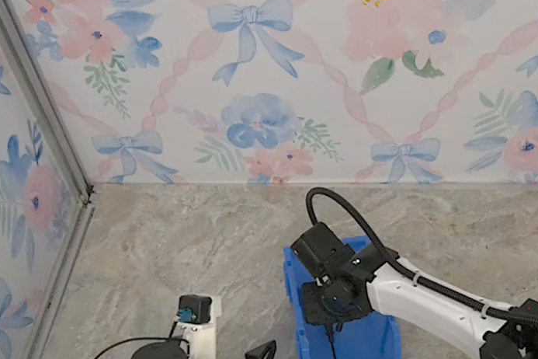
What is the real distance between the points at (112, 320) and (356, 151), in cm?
57.2
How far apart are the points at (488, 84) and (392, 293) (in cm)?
56.1
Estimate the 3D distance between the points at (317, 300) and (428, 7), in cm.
51.1
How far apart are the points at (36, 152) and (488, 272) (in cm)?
88.2
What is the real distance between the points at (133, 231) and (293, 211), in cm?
32.0
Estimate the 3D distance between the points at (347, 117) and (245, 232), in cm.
30.2
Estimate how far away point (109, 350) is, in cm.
63.0
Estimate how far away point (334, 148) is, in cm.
119.2
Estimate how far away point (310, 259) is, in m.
0.81
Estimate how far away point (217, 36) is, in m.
1.00
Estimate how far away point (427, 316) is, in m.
0.67
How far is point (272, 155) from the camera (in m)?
1.20
